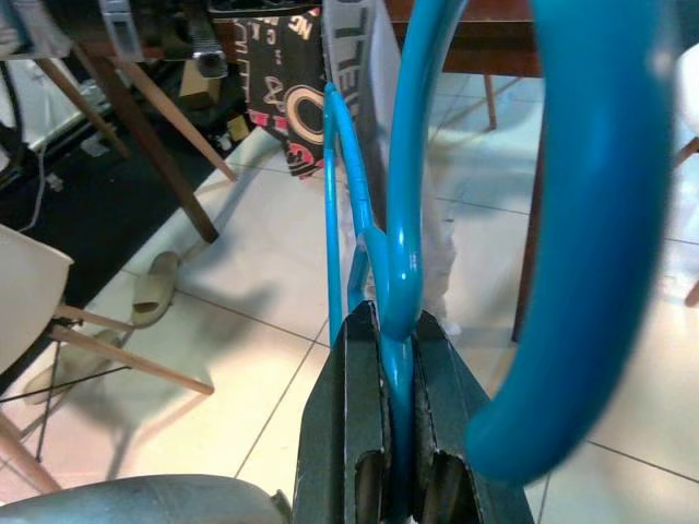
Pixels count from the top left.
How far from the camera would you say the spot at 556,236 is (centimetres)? 4.4 centimeters
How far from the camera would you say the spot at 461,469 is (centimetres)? 6.0 centimeters
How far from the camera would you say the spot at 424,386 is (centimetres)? 7.0 centimeters
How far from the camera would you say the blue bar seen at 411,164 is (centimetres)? 7.8 centimeters
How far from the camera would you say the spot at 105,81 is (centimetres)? 93.7 centimeters
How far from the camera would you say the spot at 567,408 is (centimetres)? 4.7 centimeters
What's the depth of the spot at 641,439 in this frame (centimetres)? 76.2 centimeters
